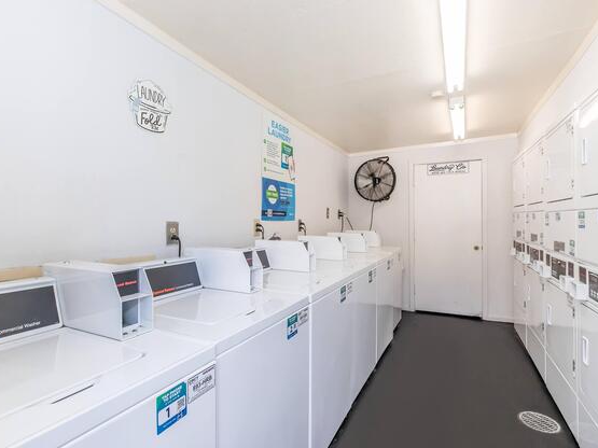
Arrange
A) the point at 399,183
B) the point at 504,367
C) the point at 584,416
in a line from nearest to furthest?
the point at 584,416
the point at 504,367
the point at 399,183

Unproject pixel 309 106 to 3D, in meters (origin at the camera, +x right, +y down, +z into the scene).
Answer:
(0.11, -1.13, 2.94)

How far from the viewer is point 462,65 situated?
2008 millimetres

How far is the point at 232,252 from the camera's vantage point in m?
1.59

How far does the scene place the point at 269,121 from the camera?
2.84m

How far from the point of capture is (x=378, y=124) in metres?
3.51

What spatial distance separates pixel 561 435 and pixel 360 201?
3.46 metres

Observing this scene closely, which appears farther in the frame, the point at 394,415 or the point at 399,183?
the point at 399,183

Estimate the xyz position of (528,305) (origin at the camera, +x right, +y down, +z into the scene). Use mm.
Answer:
(2154, 762, 2838)

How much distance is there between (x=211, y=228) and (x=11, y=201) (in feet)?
3.53

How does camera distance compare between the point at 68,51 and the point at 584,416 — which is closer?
the point at 68,51

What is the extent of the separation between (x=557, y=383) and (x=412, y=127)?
2763 millimetres

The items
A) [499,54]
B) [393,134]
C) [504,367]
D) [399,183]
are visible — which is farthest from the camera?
[399,183]

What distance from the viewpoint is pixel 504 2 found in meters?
1.57

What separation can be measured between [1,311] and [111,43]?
1.30 meters

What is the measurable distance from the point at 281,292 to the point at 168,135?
1139 mm

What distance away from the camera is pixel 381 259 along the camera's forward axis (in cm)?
293

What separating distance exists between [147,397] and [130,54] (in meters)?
1.68

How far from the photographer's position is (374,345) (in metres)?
2.65

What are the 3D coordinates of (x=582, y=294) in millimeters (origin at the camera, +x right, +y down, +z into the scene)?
(1469, 365, 1562)

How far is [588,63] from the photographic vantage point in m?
1.87

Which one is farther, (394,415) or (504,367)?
(504,367)

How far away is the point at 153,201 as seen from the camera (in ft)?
5.73
